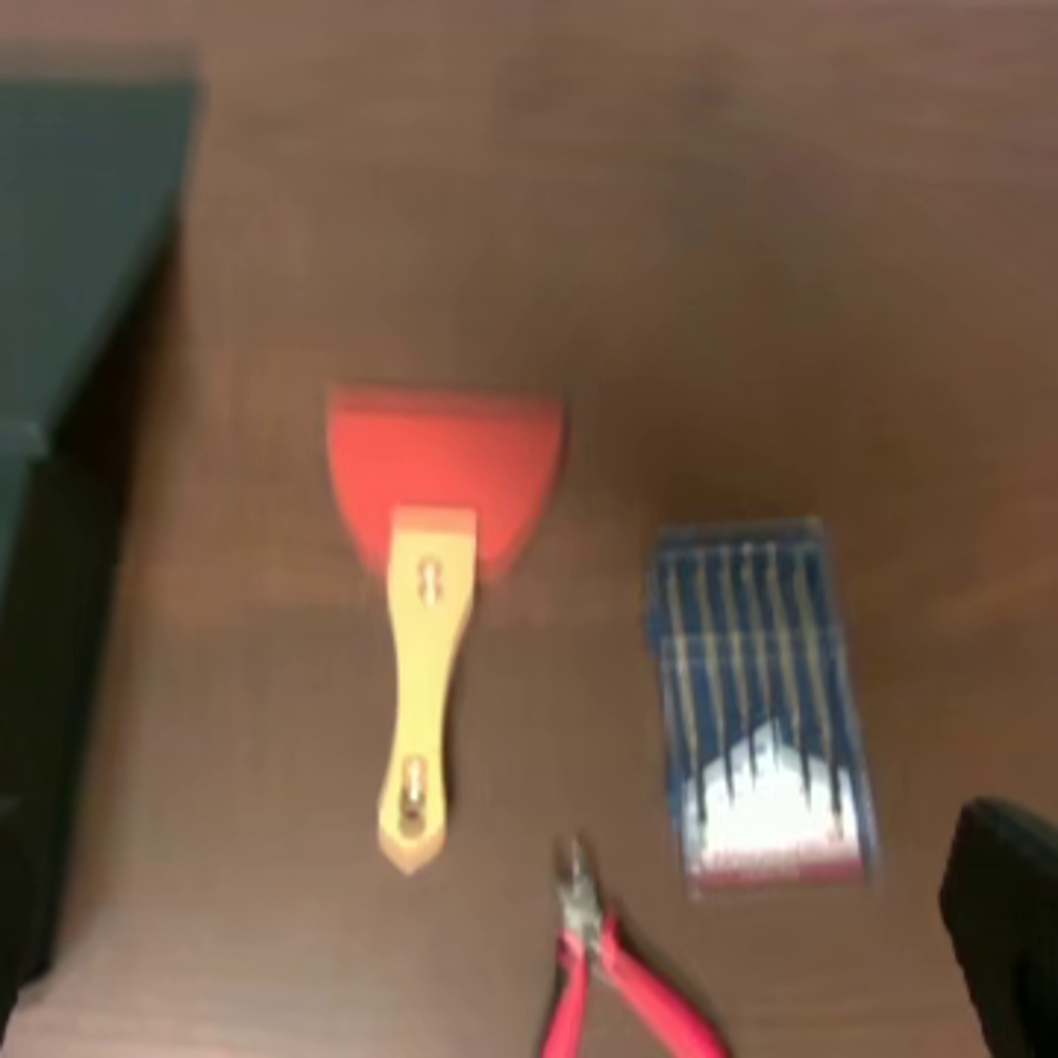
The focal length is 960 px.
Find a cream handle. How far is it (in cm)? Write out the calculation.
Pixel: (430, 530)
Endpoints: (421, 866), (434, 510)
Span in pixels = sqrt((434 - 421)^2 + (866 - 510)^2) = 356 px
Physical span ≈ 13.5 cm
Depth = focal length * physical span / span in pixels = 960 * 13.5 / 356 = 36.4 cm
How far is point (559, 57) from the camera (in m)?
0.48
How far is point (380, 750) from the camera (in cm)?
36.7
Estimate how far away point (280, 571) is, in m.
0.39
